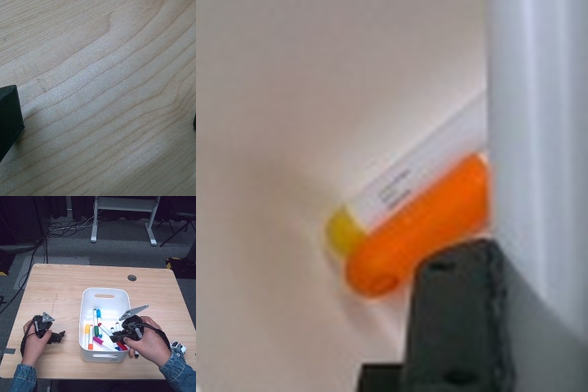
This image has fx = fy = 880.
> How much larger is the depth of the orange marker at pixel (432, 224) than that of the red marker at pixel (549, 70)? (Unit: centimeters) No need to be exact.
roughly 14 cm
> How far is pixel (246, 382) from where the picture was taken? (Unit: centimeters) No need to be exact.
roughly 18 cm
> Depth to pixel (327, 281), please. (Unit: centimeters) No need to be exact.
roughly 24 cm
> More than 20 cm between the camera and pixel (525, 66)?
nope
